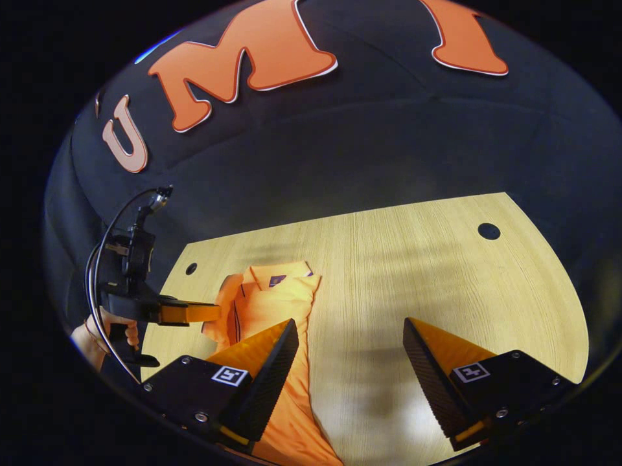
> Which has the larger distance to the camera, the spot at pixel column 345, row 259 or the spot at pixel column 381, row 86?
the spot at pixel column 345, row 259
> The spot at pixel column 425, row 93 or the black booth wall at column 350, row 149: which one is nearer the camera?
the spot at pixel column 425, row 93
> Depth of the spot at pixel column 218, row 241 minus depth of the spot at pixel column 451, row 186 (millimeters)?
roughly 272 millimetres
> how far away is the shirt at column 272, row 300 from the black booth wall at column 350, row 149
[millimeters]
roughly 377 millimetres
